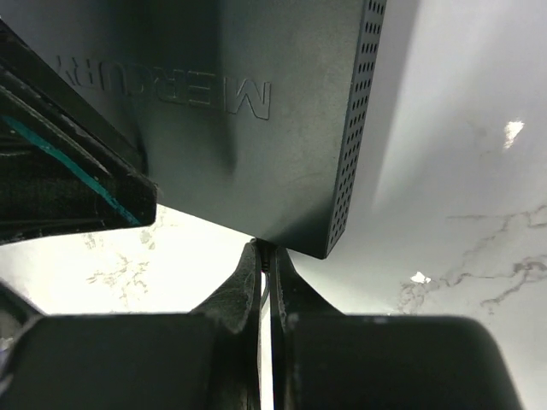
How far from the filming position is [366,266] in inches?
5.34

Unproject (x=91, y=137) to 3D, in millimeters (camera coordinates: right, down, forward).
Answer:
(-47, -18, 85)

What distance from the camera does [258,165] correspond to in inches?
4.37

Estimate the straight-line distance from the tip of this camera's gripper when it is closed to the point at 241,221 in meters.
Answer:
0.030

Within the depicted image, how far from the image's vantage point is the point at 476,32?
3.60 inches

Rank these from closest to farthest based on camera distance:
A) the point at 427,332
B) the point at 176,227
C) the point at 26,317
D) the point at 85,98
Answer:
the point at 427,332, the point at 85,98, the point at 176,227, the point at 26,317

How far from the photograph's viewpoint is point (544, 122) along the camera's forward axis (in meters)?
0.092

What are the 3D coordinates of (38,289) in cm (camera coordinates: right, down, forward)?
(-21.7, 7.8, 30.7)

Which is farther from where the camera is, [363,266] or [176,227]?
[176,227]

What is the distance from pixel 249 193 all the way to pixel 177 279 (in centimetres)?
10.7

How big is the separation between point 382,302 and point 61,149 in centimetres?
12.6

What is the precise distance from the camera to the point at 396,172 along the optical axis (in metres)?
0.116

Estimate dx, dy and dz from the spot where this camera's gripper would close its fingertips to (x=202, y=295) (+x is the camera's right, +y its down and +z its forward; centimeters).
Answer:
(-3.8, 3.1, 4.5)

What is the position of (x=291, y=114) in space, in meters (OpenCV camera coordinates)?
(0.006, -0.027, 0.099)

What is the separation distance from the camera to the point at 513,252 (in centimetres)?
10.8

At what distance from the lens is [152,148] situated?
0.130 m

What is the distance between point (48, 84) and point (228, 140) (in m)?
0.065

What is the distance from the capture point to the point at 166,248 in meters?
0.193

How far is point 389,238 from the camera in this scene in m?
0.127

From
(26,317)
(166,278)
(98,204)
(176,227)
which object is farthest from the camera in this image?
(26,317)

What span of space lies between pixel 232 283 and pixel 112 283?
17.5 cm

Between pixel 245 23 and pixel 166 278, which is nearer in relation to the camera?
pixel 245 23

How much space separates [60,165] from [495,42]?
0.120 metres

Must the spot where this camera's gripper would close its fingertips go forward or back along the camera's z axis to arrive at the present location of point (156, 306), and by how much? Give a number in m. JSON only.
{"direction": "forward", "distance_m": 0.073}

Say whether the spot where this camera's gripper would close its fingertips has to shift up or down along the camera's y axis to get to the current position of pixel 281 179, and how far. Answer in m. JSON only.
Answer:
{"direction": "up", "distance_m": 0.029}

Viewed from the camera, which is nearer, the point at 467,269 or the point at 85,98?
the point at 467,269

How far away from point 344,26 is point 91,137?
7.0 centimetres
